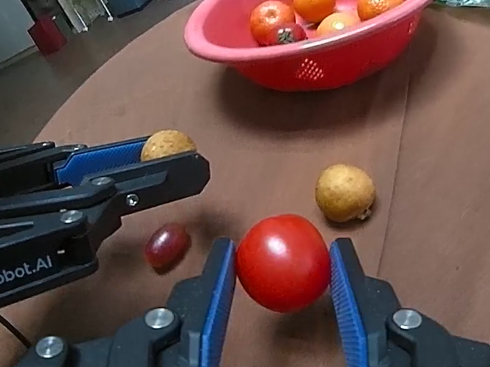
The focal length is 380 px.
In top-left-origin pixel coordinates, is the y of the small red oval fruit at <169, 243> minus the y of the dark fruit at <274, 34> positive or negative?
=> Positive
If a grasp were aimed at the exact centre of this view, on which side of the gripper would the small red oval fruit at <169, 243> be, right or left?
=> Left
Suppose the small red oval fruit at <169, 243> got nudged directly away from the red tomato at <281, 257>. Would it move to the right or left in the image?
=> Left
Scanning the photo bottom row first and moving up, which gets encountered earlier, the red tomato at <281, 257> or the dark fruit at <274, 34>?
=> The red tomato
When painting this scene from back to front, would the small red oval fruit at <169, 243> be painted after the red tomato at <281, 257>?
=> No
